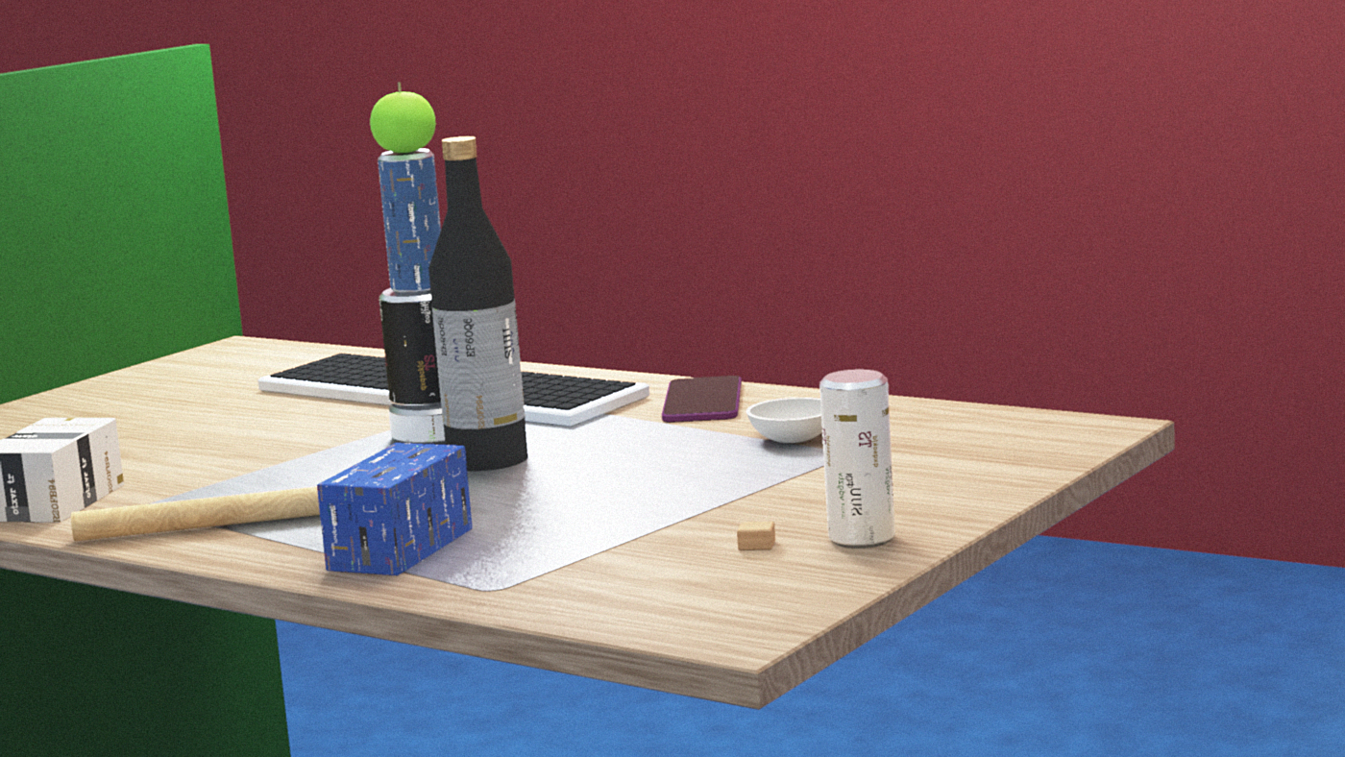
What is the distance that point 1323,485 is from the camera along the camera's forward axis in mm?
4066

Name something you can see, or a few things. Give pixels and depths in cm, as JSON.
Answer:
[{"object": "bowl", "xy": [787, 419], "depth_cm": 210.0}, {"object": "can", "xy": [857, 458], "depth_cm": 178.3}]

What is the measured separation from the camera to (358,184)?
16.677 feet

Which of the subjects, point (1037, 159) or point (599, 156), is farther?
point (599, 156)

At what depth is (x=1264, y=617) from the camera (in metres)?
3.86

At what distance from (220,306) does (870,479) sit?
4.029 feet

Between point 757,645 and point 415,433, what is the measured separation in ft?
2.26

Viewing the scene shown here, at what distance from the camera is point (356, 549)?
5.983 ft

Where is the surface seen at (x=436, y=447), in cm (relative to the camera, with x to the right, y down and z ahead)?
(-19.6, 5.7, 191.1)

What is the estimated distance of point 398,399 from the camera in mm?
2216

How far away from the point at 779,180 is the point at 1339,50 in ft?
3.70

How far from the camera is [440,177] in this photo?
4.96 meters

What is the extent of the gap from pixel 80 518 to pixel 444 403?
0.35 metres

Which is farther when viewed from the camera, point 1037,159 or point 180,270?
point 1037,159

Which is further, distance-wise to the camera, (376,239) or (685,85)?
(376,239)

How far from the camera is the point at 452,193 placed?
2.07 metres

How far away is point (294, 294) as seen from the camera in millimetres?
5260

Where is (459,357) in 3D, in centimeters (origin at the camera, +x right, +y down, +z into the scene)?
(-19.3, -1.9, 208.5)
